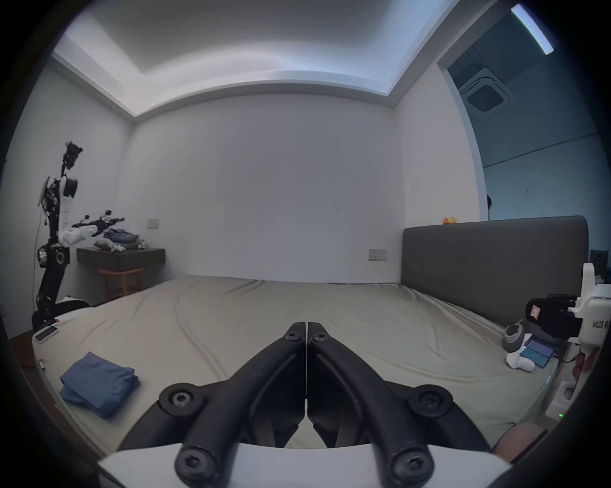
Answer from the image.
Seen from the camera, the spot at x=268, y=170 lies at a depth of 1.46 m.
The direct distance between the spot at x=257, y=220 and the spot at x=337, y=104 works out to 1.46 m.
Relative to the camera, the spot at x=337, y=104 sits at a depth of 1.51 m.
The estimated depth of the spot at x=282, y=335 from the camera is 0.70 m.
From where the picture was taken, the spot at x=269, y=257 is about 1.47 m away.
